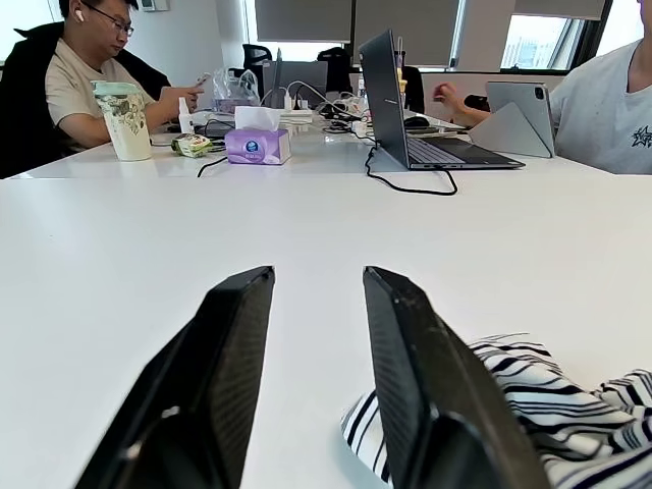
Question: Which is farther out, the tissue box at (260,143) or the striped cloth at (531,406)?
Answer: The tissue box.

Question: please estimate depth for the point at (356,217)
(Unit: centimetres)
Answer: 42.4 centimetres.

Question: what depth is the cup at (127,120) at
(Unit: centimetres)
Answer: 63.5 centimetres.

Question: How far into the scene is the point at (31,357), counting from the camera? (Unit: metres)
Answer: 0.210 metres.

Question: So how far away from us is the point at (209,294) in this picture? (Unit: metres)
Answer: 0.075 metres.

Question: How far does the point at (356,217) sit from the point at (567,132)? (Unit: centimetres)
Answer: 77.4 centimetres.

